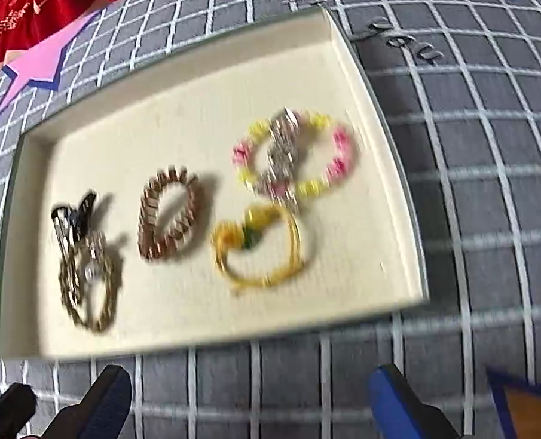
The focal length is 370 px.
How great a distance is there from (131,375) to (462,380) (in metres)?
0.199

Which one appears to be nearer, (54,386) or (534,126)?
(534,126)

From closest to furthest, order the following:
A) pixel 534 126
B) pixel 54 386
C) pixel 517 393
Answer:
1. pixel 517 393
2. pixel 534 126
3. pixel 54 386

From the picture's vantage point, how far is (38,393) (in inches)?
8.76

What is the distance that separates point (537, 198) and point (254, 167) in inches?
7.12

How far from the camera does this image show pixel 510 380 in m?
0.154

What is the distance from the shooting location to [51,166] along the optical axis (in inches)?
11.74

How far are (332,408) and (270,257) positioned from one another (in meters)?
0.091

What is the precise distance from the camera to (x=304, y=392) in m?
0.181

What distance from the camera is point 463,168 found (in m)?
0.202

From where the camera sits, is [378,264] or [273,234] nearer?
[378,264]

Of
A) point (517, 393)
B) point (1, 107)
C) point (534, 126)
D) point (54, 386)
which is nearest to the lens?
point (517, 393)

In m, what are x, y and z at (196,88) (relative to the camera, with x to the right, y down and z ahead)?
(-0.056, -0.106, 0.277)

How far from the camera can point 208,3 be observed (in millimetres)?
324

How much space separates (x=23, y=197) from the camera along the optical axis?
277 mm

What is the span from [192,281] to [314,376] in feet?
0.302

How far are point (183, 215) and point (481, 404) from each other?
0.671ft

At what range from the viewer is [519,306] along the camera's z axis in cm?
16.6

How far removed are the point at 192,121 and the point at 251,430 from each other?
0.213 metres

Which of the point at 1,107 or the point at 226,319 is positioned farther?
the point at 1,107

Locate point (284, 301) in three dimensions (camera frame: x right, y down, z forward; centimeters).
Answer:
(0.8, 4.5, 20.0)

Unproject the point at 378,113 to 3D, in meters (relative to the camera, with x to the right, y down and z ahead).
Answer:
(0.059, -0.060, 0.192)

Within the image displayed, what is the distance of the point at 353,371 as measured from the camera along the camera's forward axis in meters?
0.178
